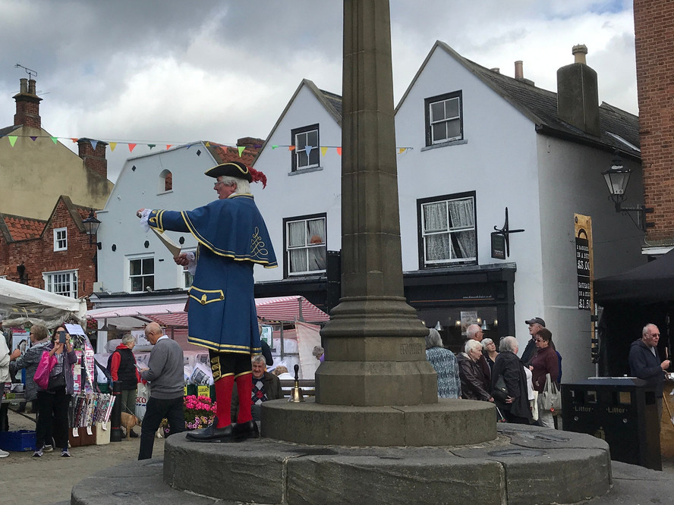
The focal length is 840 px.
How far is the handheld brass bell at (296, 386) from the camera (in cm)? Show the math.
Opposite edges: (297, 364), (293, 402)
True size ≈ 32.9 cm
Size in the image = √((297 - 293)² + (402 - 364)²) = 38 px
Depth = focal length × true size / size in the image = 840 × 32.9 / 38 = 727.3 cm
